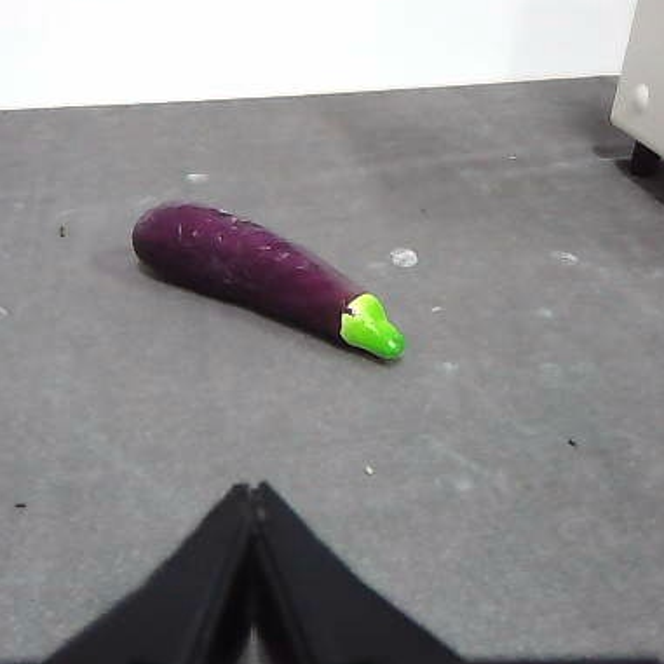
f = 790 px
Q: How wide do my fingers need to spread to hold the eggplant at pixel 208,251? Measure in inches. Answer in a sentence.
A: The true width of the eggplant at pixel 208,251 is 1.5 in.
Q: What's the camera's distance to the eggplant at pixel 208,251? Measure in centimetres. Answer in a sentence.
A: From the viewpoint of this photo, the eggplant at pixel 208,251 is 40.1 cm away.
